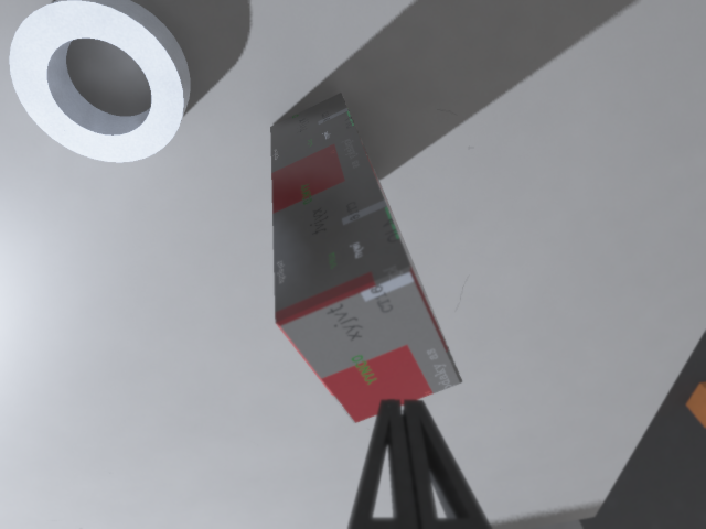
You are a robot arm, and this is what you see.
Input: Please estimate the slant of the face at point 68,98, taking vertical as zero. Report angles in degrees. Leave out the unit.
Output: 0
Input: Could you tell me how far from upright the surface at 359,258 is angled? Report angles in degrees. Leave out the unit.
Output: 0
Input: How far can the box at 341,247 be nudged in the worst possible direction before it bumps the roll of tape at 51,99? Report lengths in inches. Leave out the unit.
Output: 1.3
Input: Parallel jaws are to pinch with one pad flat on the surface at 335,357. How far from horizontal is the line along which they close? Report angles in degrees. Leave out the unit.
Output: 90
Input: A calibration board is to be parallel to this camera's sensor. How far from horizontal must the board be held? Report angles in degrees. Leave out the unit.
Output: 38
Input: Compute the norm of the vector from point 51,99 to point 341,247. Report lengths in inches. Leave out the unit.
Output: 4.7
